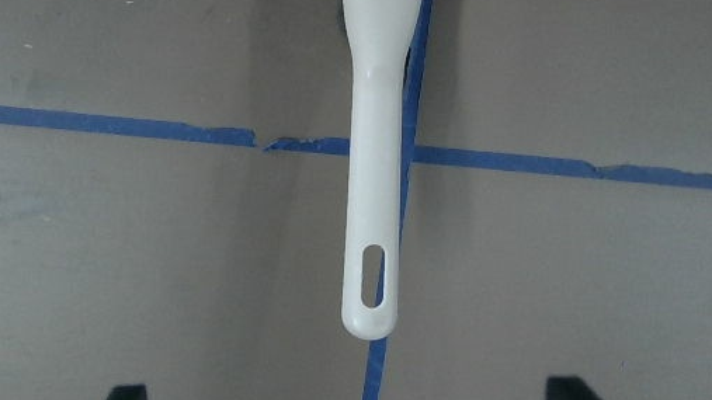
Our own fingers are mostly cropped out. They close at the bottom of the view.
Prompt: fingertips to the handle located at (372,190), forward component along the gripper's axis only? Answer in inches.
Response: 5.3

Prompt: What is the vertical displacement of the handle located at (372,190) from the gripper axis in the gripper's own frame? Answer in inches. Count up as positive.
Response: +1.2

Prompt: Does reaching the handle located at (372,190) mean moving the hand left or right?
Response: right

